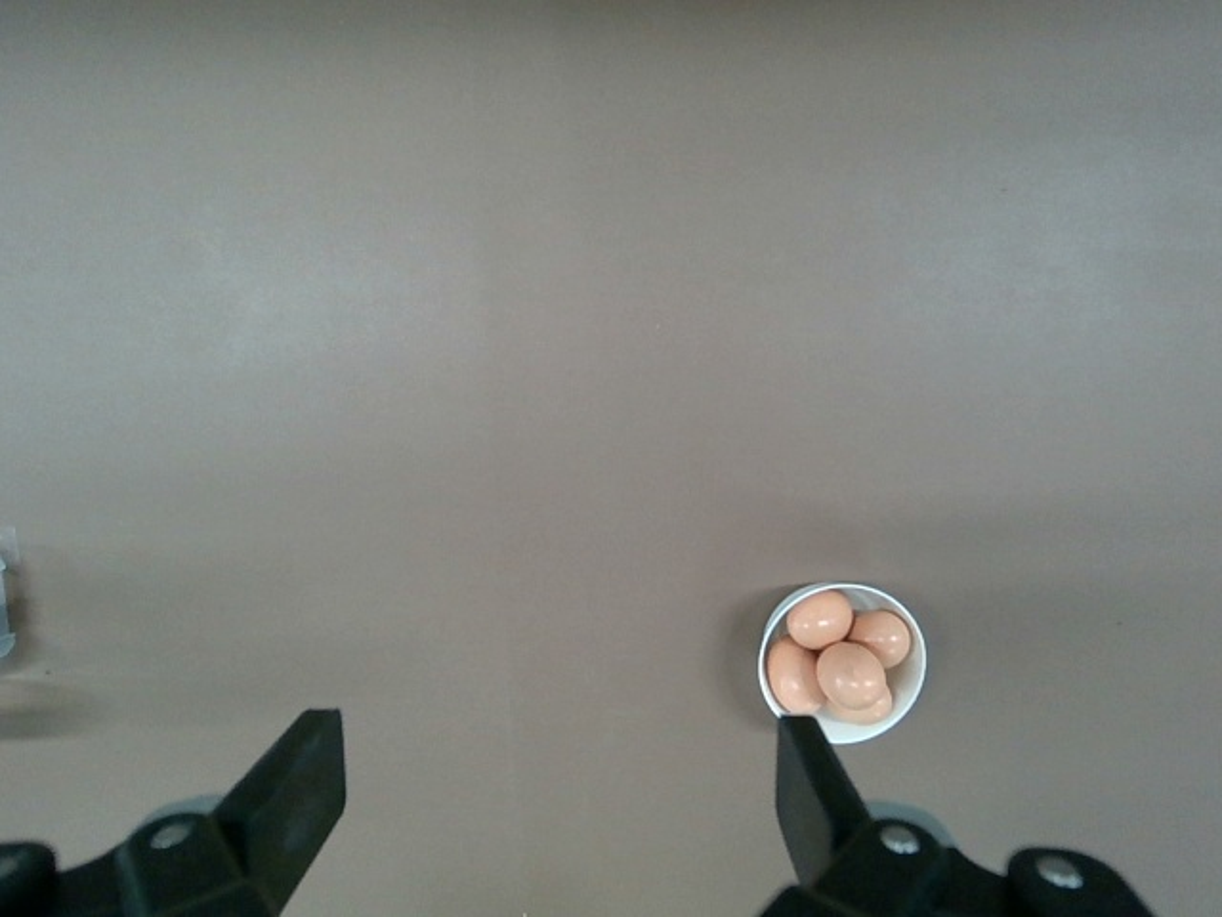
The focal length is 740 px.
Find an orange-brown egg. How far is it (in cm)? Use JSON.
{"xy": [850, 673], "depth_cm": 49.9}
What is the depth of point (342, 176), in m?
0.527
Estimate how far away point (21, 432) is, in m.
0.554
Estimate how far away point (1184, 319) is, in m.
0.525
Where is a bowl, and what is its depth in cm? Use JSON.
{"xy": [905, 679], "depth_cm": 51.8}
